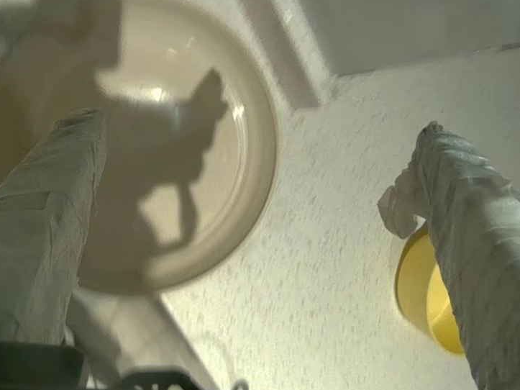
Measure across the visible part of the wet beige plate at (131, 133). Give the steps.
Actual size ≈ 21.1 cm
Endpoints: (36, 32), (237, 245)
Size in pixels = √((237 - 36)² + (245 - 32)²) = 293 px
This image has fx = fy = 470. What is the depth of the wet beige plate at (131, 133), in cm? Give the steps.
Distance from the camera = focal length × actual size / size in pixels = 470 × 21.1 / 293 = 33.8 cm
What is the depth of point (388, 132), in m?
0.432
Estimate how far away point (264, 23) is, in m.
0.368
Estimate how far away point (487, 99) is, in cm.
47.4
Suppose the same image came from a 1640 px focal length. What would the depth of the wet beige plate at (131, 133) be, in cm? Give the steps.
Distance from the camera = focal length × actual size / size in pixels = 1640 × 21.1 / 293 = 118.1 cm
